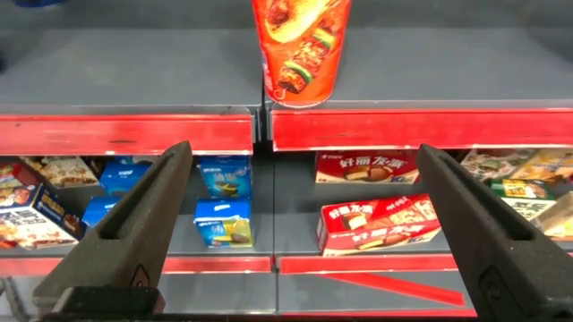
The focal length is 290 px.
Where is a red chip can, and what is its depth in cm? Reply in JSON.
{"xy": [300, 49], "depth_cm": 22.9}
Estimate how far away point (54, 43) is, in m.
0.339
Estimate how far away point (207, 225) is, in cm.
51.4
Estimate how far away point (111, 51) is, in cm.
32.8
